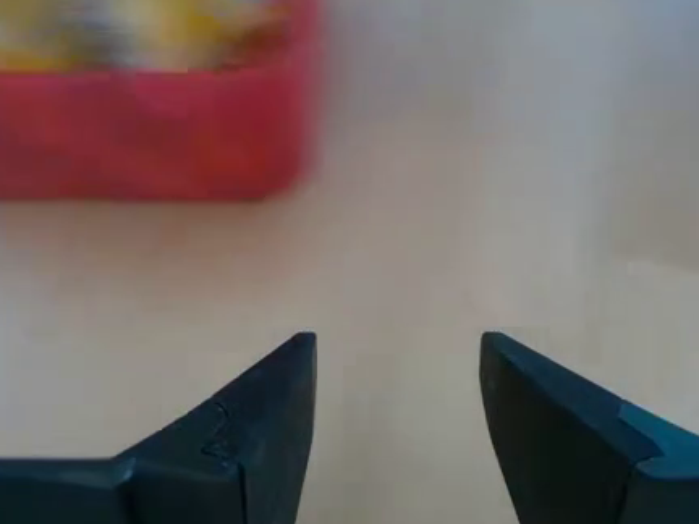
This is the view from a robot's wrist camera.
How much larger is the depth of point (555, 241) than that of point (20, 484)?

13.5 cm

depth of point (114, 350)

16.3 cm

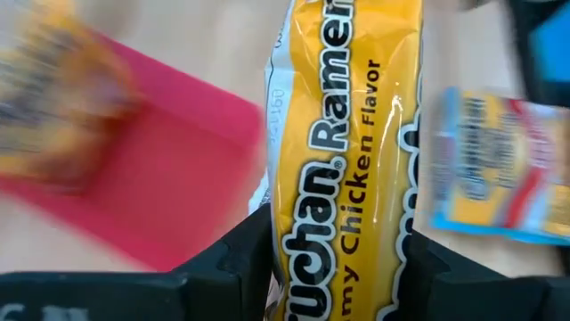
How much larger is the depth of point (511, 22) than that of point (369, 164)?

27.7 cm

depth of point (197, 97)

27.9 cm

